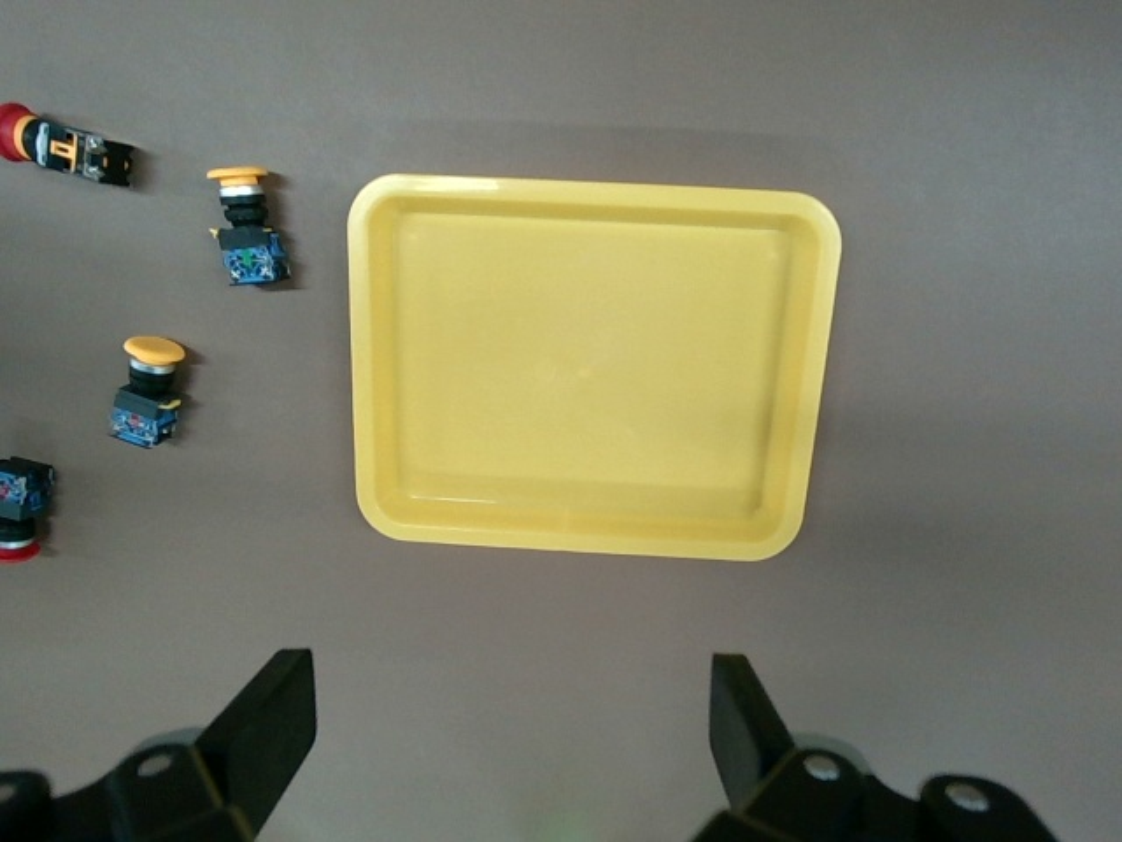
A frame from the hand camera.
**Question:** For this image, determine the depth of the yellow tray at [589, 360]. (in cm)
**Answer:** Estimated at 50.8 centimetres.

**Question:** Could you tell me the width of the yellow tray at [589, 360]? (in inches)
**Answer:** About 13.2 inches, judging by the image.

